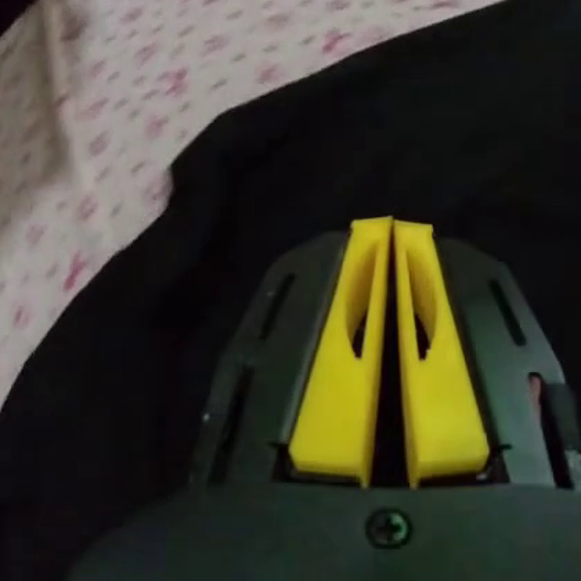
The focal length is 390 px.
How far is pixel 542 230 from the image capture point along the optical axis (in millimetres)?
231

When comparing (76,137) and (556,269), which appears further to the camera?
(76,137)

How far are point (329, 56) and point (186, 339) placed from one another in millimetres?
242

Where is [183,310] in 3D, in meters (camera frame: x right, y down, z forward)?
(-0.070, 0.014, 0.253)

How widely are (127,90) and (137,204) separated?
0.109 metres

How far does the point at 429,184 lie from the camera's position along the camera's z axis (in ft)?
0.809

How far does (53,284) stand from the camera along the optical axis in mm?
285

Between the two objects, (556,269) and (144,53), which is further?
(144,53)

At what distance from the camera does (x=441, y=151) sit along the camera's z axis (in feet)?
0.815

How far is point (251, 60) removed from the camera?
289 millimetres

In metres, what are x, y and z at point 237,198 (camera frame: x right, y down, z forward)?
(-0.036, -0.059, 0.253)

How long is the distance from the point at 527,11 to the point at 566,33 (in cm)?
4.4

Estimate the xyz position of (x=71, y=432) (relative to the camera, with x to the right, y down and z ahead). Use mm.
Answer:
(-162, 104, 259)

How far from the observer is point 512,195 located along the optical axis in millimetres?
237

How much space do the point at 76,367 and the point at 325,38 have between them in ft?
1.054

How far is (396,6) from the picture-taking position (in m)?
0.282

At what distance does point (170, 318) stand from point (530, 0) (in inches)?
16.57

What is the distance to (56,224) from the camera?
0.291 m

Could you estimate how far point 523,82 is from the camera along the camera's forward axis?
0.805ft

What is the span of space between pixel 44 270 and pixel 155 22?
0.240 meters
